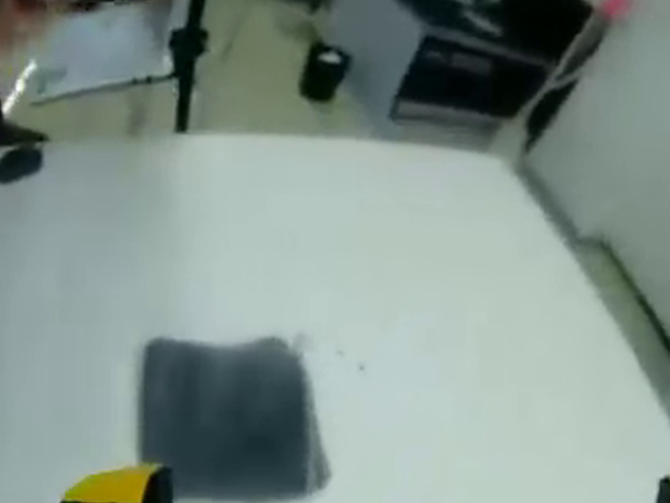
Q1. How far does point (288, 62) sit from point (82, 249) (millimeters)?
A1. roughly 2539 mm

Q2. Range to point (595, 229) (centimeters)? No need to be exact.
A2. roughly 235 cm

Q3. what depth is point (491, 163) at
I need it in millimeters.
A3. roughly 1034 mm

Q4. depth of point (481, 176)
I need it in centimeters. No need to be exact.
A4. roughly 97 cm

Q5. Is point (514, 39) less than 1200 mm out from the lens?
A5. no

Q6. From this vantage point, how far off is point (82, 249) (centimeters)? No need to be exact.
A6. roughly 54 cm

